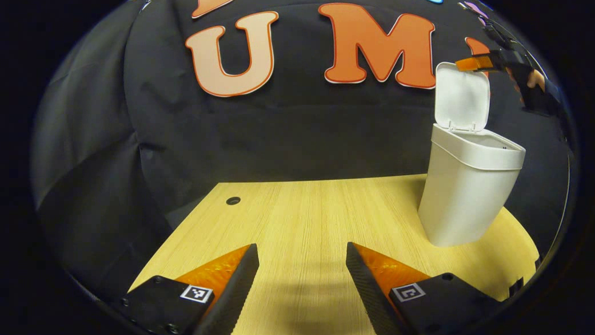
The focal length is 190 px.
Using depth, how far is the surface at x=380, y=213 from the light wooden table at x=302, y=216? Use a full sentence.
A straight line from the surface at x=380, y=213 to the light wooden table at x=302, y=216 would be 22.7 cm long.
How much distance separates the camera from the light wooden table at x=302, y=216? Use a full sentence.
The light wooden table at x=302, y=216 sits 49.6 cm from the camera.
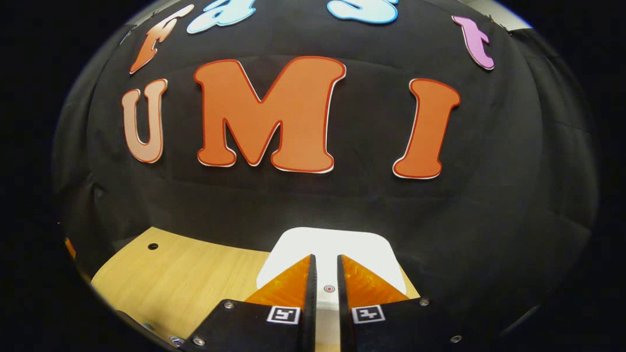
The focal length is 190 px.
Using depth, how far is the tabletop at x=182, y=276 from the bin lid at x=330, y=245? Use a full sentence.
A straight line from the tabletop at x=182, y=276 to the bin lid at x=330, y=245 would be 47.7 cm long.
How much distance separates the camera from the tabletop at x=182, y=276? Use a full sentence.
The tabletop at x=182, y=276 sits 37.2 cm from the camera.
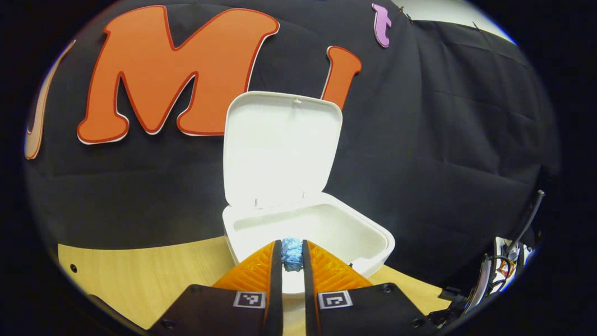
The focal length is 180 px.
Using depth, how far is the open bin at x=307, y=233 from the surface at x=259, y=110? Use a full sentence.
A straight line from the open bin at x=307, y=233 to the surface at x=259, y=110 would be 28.3 cm long.
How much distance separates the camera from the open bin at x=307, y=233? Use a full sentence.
The open bin at x=307, y=233 sits 35.2 cm from the camera.
